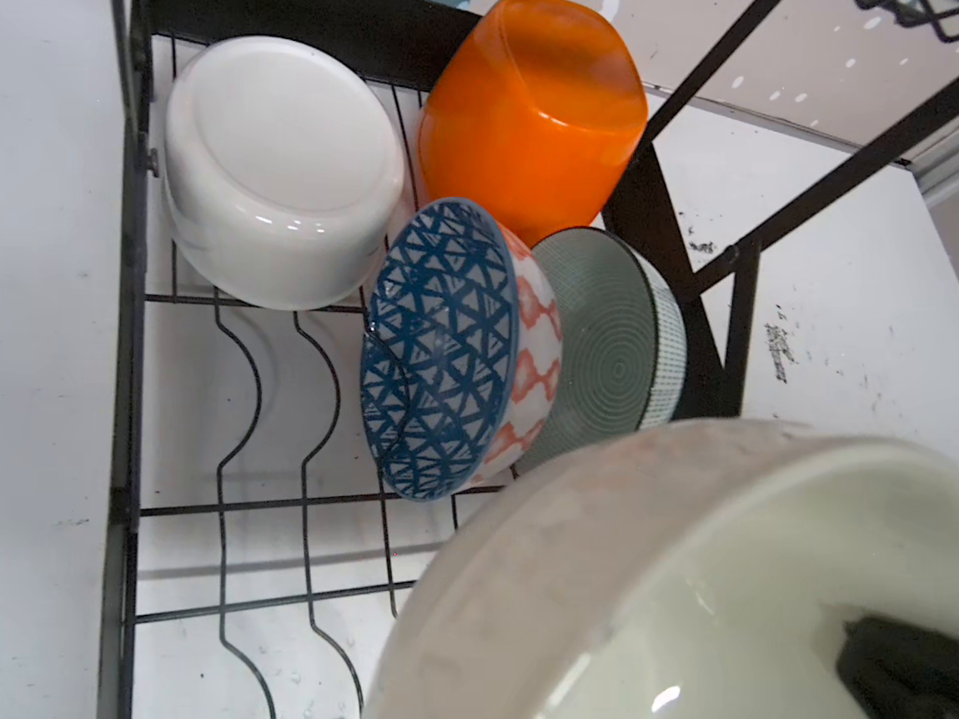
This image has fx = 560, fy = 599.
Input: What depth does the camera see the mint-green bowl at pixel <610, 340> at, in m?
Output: around 0.241 meters
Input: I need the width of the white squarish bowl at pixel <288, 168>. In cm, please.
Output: around 9.6 centimeters
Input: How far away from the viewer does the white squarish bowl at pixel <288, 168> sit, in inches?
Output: around 9.1 inches
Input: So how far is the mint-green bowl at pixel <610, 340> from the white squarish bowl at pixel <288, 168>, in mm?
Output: around 151 millimeters
